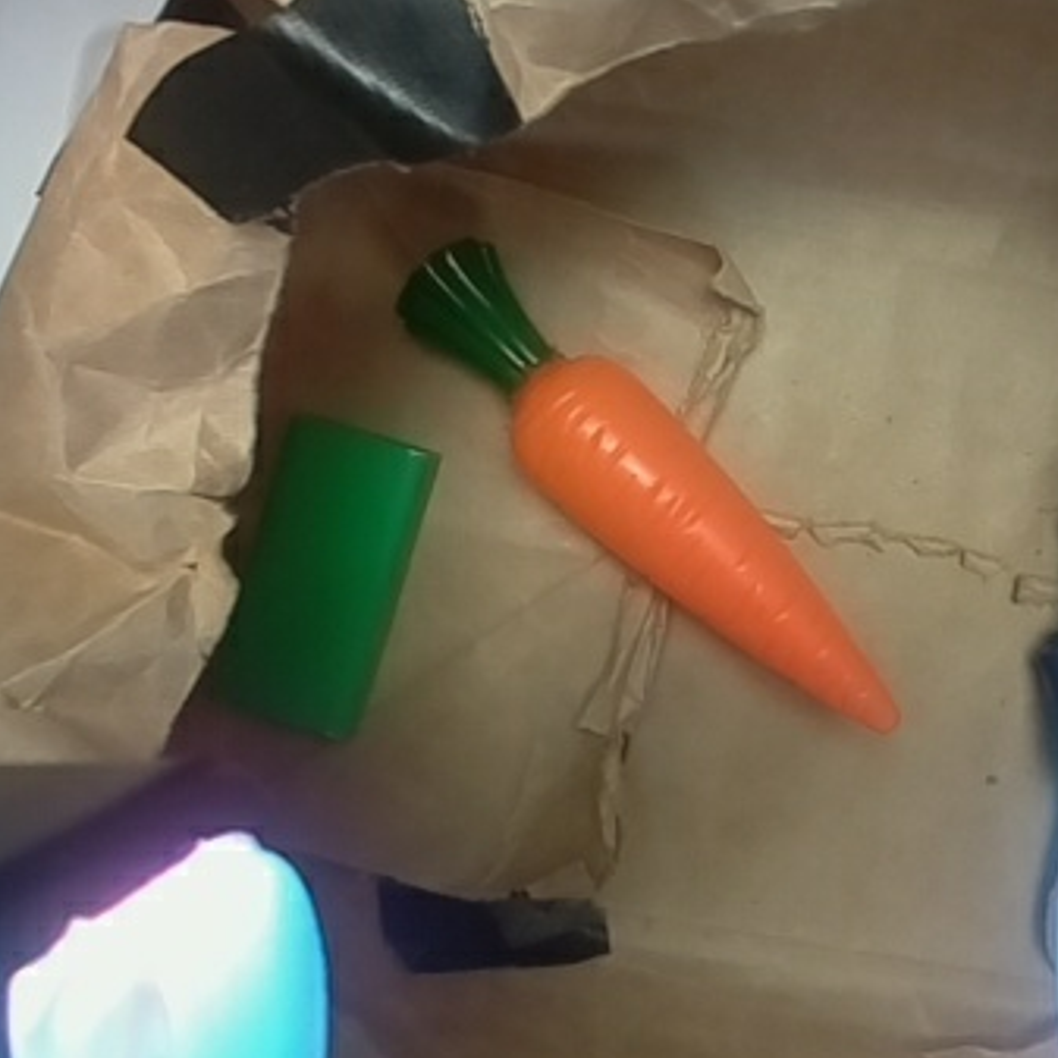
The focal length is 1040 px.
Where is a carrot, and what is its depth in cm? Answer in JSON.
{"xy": [598, 441], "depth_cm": 19.9}
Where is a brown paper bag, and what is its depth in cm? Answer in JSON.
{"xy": [883, 102], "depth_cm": 20.2}
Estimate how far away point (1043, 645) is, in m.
0.224
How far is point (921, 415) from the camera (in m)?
0.224
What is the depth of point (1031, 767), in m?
0.227
